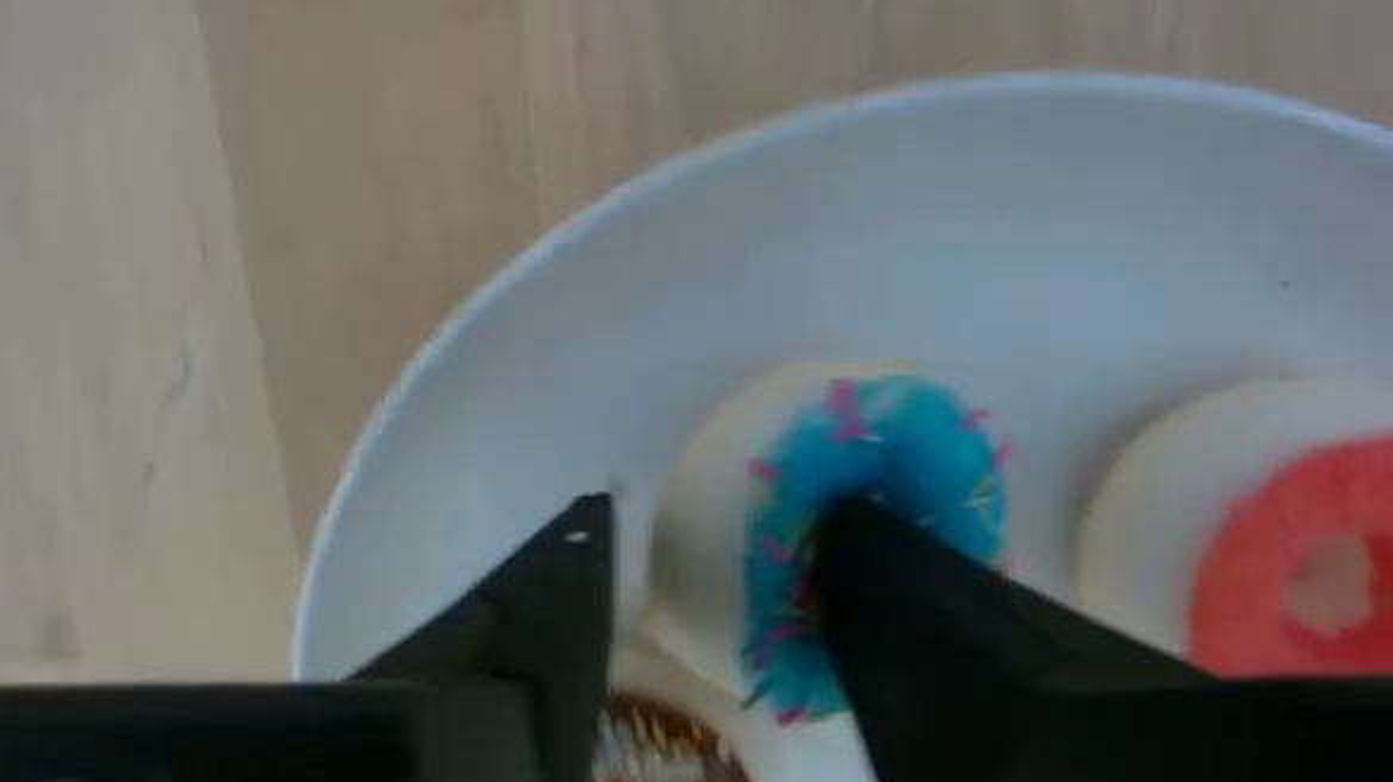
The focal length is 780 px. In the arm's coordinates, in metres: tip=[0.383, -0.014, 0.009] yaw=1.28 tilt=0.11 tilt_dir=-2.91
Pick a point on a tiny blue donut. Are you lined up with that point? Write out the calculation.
Tiny blue donut: at (881, 454)
Where the gripper would land: (707, 509)
Gap right in the image ≈ 0.022 m
Gap up in the image ≈ 0.010 m
Image right, in the arm's axes = (cos(yaw), sin(yaw)) = (cos(1.28), sin(1.28)) = (0.287, 0.958)
Image up, in the arm's axes = (-sin(yaw), cos(yaw)) = (-0.958, 0.287)
Move = gap right × image right + gap up × image up = 0.022 × (0.287, 0.958) + 0.010 × (-0.958, 0.287) = (-0.003, 0.024) m
Target = tip + move = (0.383, -0.014) + (-0.003, 0.024) = (0.380, 0.010) m
Length of the move = √((-0.003)² + 0.024²) = 0.024 m
Lined up (within 0.02 m)? 0.024 ≥ 0.02, so no
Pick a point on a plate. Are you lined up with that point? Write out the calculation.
Plate: at (580, 296)
Where the gripper would land: (707, 509)
Gap right in the image ≈ -0.018 m
Gap up in the image ≈ 0.029 m
Image right, in the arm's axes = (cos(yaw), sin(yaw)) = (cos(1.28), sin(1.28)) = (0.287, 0.958)
Image up, in the arm's axes = (-sin(yaw), cos(yaw)) = (-0.958, 0.287)
Move = gap right × image right + gap up × image up = -0.018 × (0.287, 0.958) + 0.029 × (-0.958, 0.287) = (-0.033, -0.009) m
Target = tip + move = (0.383, -0.014) + (-0.033, -0.009) = (0.350, -0.023) m
Length of the move = √((-0.033)² + (-0.009)²) = 0.034 m
Lined up (within 0.02 m)? 0.034 ≥ 0.02, so no
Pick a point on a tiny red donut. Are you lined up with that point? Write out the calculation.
Tiny red donut: at (1298, 571)
Where the gripper would land: (707, 509)
Gap right in the image ≈ 0.076 m
Gap up in the image ≈ -0.004 m
Image right, in the arm's axes = (cos(yaw), sin(yaw)) = (cos(1.28), sin(1.28)) = (0.287, 0.958)
Image up, in the arm's axes = (-sin(yaw), cos(yaw)) = (-0.958, 0.287)
Move = gap right × image right + gap up × image up = 0.076 × (0.287, 0.958) + (-0.004) × (-0.958, 0.287) = (0.026, 0.072) m
Target = tip + move = (0.383, -0.014) + (0.026, 0.072) = (0.409, 0.058) m
Length of the move = √(0.026² + 0.072²) = 0.077 m
Lined up (within 0.02 m)? 0.077 ≥ 0.02, so no
